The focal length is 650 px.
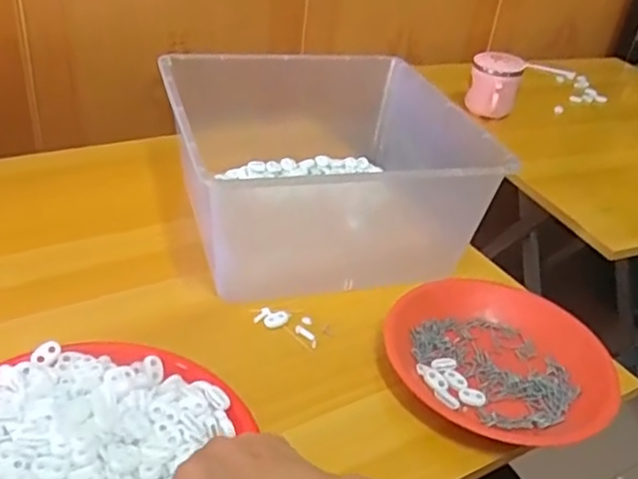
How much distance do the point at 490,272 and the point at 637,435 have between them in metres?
0.612

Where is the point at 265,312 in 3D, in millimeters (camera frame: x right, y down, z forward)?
(-49, 66, 595)

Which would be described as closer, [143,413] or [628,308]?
[143,413]

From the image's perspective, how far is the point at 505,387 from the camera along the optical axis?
21.69 inches

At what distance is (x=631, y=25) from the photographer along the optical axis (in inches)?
52.98

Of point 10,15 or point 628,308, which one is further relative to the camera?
point 628,308

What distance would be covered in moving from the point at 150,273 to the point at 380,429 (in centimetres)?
26.9

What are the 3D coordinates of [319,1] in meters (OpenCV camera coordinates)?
(0.001, -0.383, 1.047)

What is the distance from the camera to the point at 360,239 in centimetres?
68.6

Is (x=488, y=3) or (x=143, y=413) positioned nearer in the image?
(x=143, y=413)

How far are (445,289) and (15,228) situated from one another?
0.426m

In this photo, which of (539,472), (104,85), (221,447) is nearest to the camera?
(221,447)

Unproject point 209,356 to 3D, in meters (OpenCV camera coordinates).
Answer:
(-0.096, 0.104, 0.575)

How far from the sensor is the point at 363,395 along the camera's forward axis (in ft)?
1.808

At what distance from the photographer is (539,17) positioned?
1.335 m

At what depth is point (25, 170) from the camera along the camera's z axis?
713 mm

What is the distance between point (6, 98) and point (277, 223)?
48.9cm

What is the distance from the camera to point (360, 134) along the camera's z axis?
32.44 inches

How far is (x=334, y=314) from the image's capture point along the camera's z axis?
2.005ft

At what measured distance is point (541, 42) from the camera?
4.441 feet

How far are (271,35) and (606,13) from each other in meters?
0.752

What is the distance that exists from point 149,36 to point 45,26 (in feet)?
0.475

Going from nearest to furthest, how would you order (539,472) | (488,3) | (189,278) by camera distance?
(189,278) < (539,472) < (488,3)
